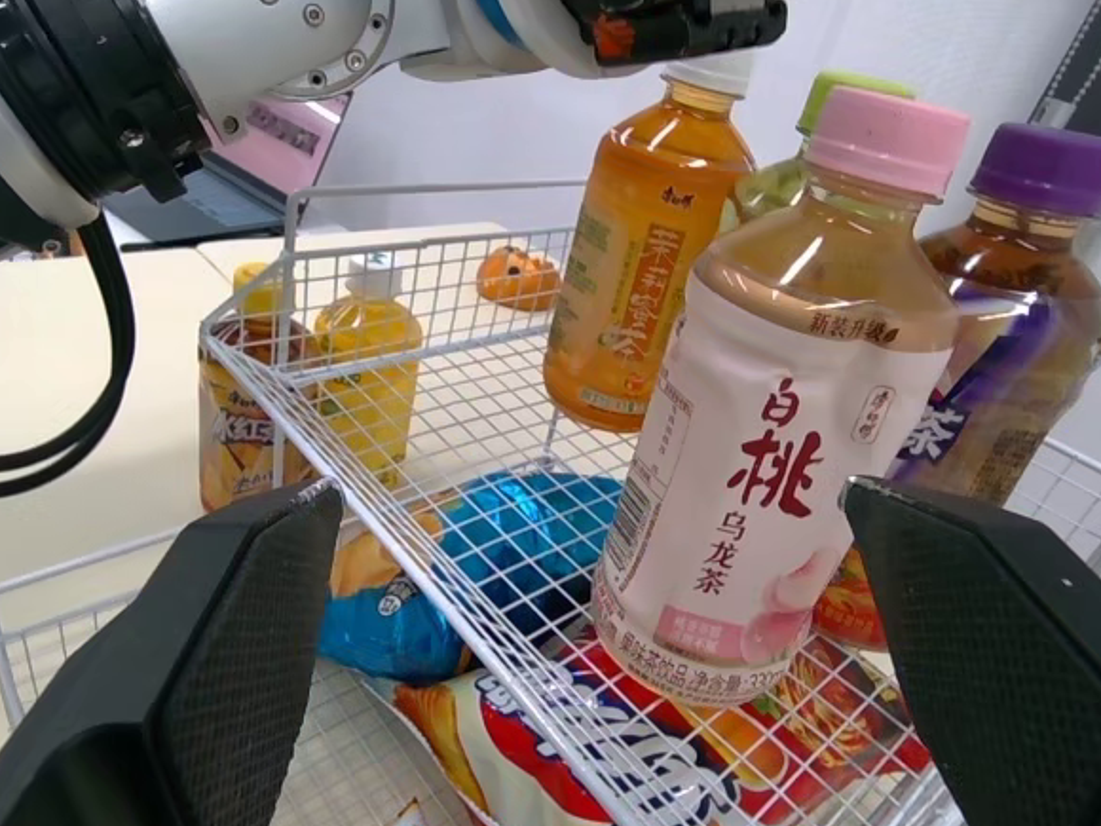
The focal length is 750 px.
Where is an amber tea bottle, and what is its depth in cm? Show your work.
Location: (657, 259)
Endpoints: (565, 410), (705, 88)
Span in the image = sqrt((705 - 565)^2 + (410 - 88)^2) = 351 px
Physical span ≈ 14.0 cm
Distance = focal length * physical span / span in the image = 750 * 14.0 / 351 = 29.9 cm
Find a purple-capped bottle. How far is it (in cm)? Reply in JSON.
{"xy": [1014, 335], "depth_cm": 19.9}
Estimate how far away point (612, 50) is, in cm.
18.5
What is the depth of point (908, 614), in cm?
8.9
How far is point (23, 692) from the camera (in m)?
0.313
